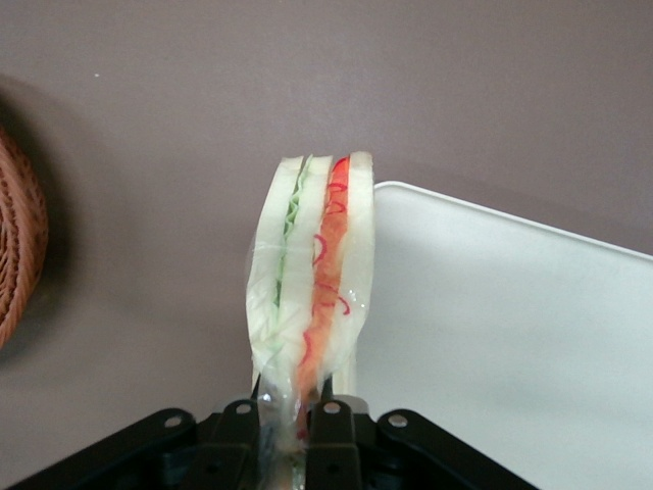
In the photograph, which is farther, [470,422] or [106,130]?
[470,422]

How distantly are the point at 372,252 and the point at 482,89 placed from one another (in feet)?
0.74

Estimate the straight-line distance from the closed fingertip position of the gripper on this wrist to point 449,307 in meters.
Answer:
0.22

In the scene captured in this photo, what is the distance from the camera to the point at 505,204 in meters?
0.33

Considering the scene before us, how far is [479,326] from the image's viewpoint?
0.35 m

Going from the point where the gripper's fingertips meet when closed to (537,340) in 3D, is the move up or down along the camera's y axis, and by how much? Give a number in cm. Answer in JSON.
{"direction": "down", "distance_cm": 2.8}

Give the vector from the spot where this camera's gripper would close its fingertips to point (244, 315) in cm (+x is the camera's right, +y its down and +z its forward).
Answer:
(-6.7, 0.9, 20.7)

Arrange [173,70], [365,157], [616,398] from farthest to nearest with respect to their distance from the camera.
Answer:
[616,398], [173,70], [365,157]

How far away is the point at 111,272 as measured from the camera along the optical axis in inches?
14.35

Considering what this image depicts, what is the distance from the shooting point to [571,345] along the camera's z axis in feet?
1.14

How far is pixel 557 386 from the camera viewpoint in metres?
0.36

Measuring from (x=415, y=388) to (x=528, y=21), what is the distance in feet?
1.04

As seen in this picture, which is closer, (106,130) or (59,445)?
(106,130)

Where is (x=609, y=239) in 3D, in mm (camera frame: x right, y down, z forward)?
(236, -9, 330)

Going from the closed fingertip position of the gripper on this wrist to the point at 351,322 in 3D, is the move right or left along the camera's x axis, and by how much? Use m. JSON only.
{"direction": "right", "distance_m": 0.020}

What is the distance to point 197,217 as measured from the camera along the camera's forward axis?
0.35 meters

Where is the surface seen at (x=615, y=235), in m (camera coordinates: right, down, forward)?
(0.240, -0.013, 0.329)

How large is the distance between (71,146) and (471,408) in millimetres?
430

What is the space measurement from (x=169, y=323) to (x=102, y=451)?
290 mm

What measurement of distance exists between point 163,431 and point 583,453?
0.41m

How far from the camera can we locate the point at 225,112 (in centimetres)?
33.2

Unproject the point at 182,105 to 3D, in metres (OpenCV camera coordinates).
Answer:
(-0.124, -0.122, 0.333)

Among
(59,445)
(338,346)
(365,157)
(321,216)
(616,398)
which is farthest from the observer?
(59,445)

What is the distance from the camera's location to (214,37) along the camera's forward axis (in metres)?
0.32

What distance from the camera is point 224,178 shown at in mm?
342

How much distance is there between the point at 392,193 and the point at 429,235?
0.156ft
